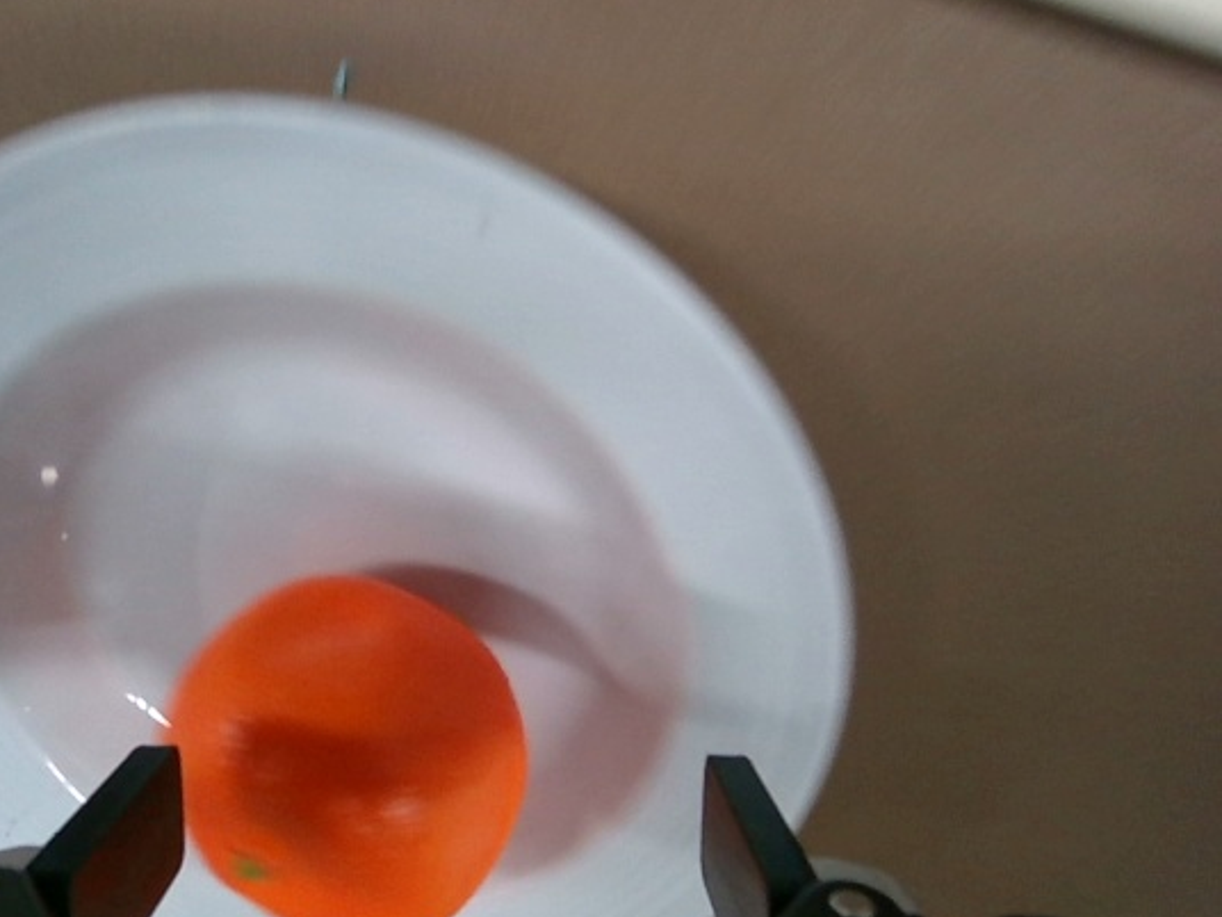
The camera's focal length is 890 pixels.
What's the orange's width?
About 7.0 centimetres
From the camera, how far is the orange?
About 15.4 centimetres
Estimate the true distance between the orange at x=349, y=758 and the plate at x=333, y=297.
About 8.3 centimetres
